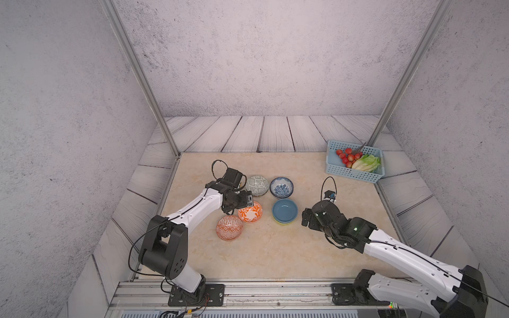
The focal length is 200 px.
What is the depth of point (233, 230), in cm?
90.6
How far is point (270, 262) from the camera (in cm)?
82.9
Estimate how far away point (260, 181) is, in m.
1.035
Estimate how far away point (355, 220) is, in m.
0.570
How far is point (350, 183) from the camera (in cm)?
108.6
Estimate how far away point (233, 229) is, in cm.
91.1
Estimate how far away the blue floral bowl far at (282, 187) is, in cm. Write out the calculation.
Edge pixels: (270, 187), (294, 187)
Physical span: about 12.2 cm
Span in the image = 294 - 270 = 24 px
Depth = focal length * physical span / span in the image = 200 * 12.2 / 24 = 101.7 cm
